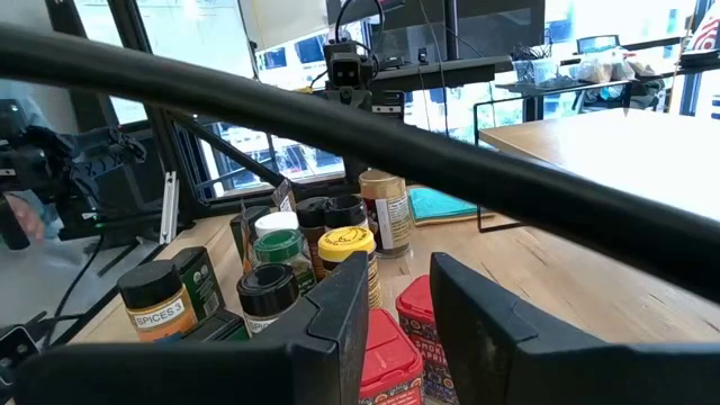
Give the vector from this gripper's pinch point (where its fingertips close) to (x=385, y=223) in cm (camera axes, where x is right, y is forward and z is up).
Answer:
(1.4, 36.0, -0.6)

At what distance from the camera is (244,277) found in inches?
11.19

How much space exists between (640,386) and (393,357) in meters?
0.195

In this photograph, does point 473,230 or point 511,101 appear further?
point 511,101

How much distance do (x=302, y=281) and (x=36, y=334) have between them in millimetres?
310

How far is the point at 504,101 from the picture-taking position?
2574mm

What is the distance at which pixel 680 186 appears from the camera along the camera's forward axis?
1.847 feet

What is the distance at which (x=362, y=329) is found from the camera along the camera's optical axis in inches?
3.48

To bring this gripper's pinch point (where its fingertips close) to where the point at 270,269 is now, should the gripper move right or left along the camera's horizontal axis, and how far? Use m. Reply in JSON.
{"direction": "left", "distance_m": 0.086}

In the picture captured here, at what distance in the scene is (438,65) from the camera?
1069mm

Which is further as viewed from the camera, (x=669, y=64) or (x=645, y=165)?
(x=669, y=64)

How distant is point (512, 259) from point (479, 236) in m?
0.073

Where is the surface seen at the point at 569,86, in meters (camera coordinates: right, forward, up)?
(1.248, 2.215, 0.727)

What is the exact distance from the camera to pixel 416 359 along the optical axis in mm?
215

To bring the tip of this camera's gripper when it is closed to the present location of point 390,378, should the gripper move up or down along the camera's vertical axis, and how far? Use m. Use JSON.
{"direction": "down", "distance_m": 0.080}

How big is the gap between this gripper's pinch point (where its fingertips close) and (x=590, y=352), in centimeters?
7.0

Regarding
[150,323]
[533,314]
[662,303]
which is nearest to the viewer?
[533,314]

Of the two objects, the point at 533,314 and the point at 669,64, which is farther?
the point at 669,64

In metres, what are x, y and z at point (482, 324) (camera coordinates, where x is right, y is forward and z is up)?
(0.022, 0.069, -0.023)

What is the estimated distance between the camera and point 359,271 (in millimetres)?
89

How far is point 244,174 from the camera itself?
32.76 inches

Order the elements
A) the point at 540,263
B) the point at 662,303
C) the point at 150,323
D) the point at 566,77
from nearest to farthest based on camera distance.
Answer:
the point at 150,323 → the point at 662,303 → the point at 540,263 → the point at 566,77

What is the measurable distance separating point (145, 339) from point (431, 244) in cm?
35.0

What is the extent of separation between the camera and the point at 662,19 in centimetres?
273.8

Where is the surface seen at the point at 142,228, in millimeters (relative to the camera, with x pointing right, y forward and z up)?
(-461, 743, -50)

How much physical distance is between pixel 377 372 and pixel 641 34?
11.747 ft

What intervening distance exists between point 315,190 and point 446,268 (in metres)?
0.694
